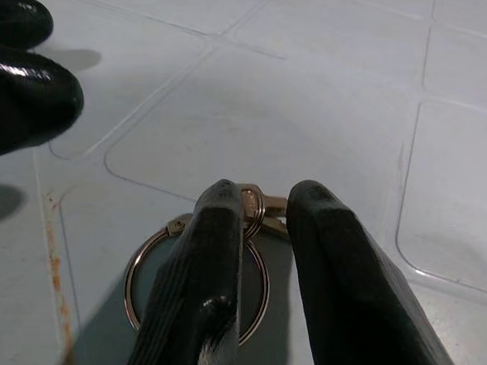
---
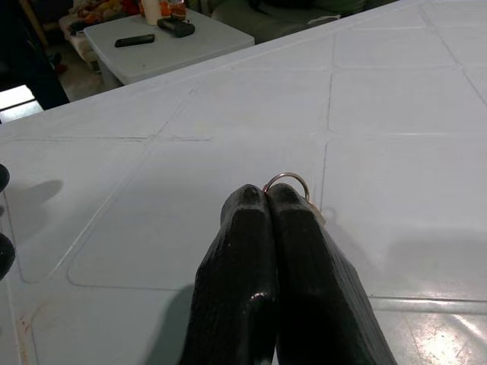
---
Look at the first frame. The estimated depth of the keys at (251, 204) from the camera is thirteen centimetres.
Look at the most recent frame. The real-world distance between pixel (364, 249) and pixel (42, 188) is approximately eighteen centimetres.
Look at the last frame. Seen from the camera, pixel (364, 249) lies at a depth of fourteen centimetres.
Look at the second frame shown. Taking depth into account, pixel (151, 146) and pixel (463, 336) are nineteen centimetres apart.
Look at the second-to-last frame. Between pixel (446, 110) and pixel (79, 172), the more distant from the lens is pixel (446, 110).
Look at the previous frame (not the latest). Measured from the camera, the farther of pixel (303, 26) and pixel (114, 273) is pixel (303, 26).
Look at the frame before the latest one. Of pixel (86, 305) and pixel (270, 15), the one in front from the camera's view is pixel (86, 305).
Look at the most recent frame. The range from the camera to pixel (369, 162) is eighteen centimetres.
